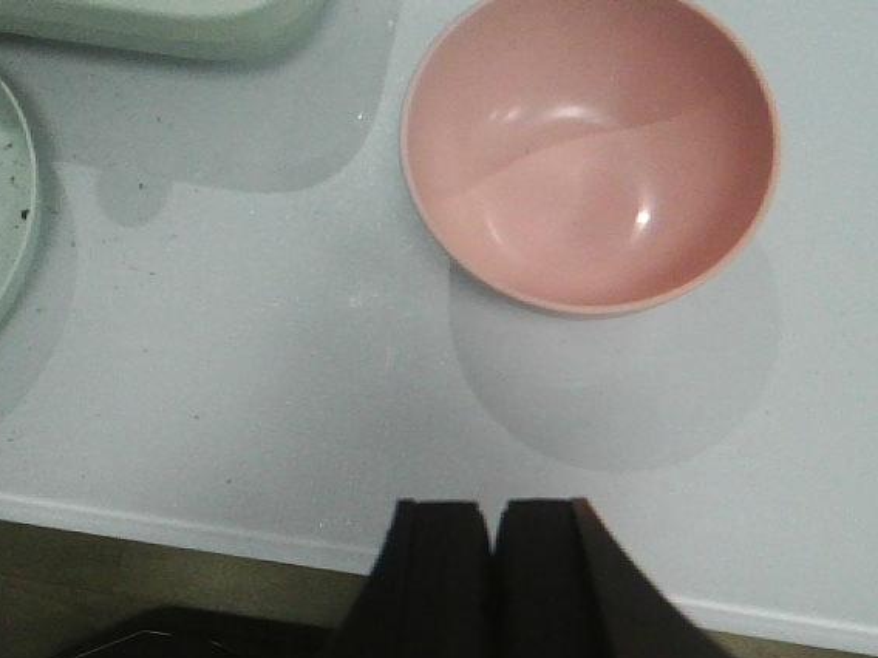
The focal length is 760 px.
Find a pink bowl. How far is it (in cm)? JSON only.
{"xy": [588, 139], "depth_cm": 31.4}
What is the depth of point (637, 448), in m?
0.304
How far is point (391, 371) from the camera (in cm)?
31.2
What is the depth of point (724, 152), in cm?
29.4
